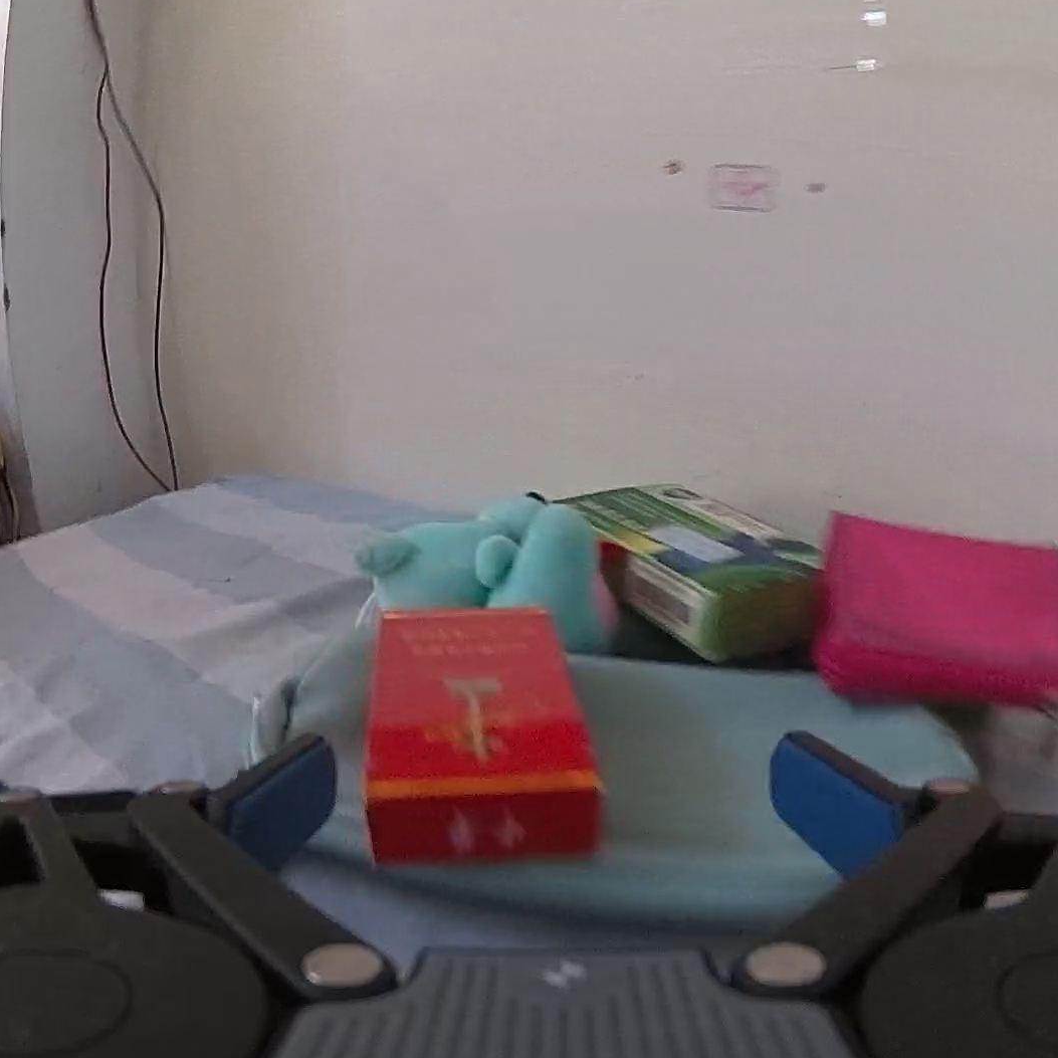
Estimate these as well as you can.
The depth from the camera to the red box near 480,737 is 184 millimeters.
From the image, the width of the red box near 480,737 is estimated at 57 millimeters.
